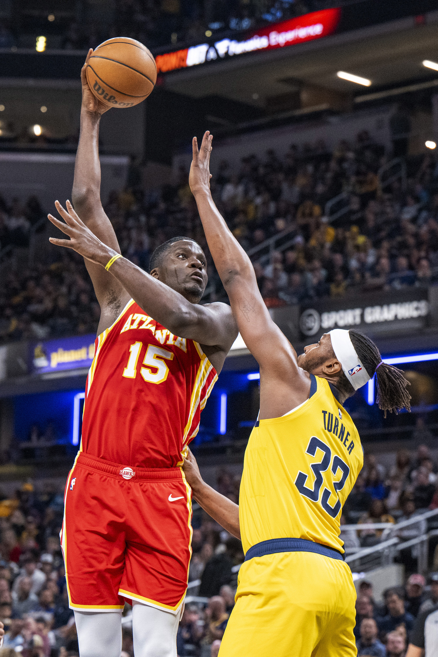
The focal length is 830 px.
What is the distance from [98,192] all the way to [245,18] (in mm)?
19736

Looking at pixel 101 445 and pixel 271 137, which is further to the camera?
pixel 271 137

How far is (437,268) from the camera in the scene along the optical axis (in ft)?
48.4

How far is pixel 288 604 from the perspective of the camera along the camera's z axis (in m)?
3.12

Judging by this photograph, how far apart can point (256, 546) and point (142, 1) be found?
25292 mm

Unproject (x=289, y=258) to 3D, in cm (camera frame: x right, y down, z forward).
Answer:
(150, -148, 1767)

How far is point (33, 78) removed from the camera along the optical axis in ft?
83.6

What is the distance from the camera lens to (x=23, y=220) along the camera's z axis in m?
24.4

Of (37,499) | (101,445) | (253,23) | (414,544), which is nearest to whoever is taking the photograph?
(101,445)

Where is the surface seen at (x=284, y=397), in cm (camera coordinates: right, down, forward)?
(27, 28, 339)

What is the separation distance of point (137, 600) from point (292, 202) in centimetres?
1743

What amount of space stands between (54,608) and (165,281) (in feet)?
31.0

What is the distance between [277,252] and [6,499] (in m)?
8.79

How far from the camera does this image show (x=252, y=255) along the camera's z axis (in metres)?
19.1

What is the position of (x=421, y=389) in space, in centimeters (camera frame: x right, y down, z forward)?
(450, 134, 1838)

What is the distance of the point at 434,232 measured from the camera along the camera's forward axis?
15773 millimetres

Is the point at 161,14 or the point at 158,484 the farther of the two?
the point at 161,14

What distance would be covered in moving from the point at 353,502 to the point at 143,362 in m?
9.96

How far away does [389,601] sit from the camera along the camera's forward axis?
930 centimetres

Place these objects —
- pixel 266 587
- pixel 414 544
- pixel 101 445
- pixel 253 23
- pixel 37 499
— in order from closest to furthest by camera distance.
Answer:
pixel 266 587
pixel 101 445
pixel 414 544
pixel 37 499
pixel 253 23

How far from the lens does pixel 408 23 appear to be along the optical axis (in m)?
20.0

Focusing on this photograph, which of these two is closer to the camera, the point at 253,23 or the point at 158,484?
the point at 158,484

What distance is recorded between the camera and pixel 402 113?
70.6 ft
